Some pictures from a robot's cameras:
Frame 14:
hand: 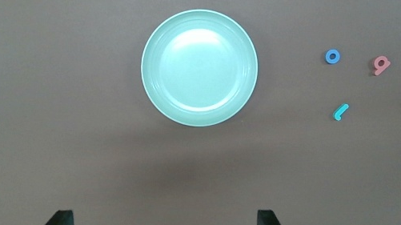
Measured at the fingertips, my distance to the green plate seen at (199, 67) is forty centimetres.
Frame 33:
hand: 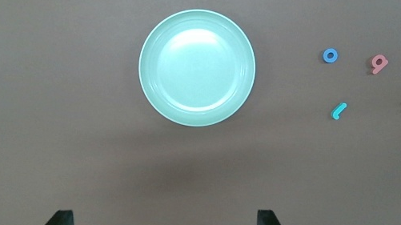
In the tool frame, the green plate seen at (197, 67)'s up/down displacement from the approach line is eight centimetres up.
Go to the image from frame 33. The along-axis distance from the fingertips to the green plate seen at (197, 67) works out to thirty-nine centimetres.
